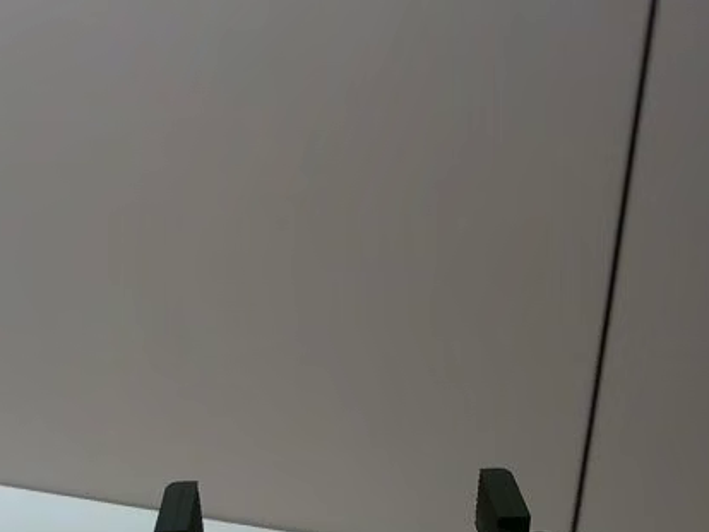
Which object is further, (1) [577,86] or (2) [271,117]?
(2) [271,117]

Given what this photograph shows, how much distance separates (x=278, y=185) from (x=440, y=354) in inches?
6.07

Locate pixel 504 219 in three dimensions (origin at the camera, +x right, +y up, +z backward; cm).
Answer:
(9.1, 2.8, -41.9)

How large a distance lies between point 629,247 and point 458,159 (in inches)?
4.49

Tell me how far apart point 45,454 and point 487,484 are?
1.568 ft

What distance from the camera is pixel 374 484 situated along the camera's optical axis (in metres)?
0.47

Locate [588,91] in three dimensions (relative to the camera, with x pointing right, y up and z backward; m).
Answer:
(0.133, 0.099, -0.395)

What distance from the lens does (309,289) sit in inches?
17.87

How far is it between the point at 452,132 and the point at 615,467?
0.784 ft

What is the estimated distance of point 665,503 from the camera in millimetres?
435

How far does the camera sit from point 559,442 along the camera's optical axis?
1.445 ft

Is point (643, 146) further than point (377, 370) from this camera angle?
No

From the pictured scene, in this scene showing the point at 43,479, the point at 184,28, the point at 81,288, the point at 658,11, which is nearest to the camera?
the point at 658,11

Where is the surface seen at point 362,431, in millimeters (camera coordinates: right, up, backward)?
(5, -116, -468)

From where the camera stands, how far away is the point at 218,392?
0.48 metres

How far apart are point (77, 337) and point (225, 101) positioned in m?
0.21

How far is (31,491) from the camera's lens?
1.741ft

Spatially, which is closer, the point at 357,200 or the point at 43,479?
the point at 357,200

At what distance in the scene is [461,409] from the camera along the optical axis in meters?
0.45

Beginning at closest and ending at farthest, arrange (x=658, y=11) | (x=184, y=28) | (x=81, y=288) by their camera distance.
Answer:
(x=658, y=11), (x=184, y=28), (x=81, y=288)

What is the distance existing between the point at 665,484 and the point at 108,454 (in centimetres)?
40.1

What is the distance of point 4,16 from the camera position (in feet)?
1.50

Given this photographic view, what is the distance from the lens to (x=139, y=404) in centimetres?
50.0
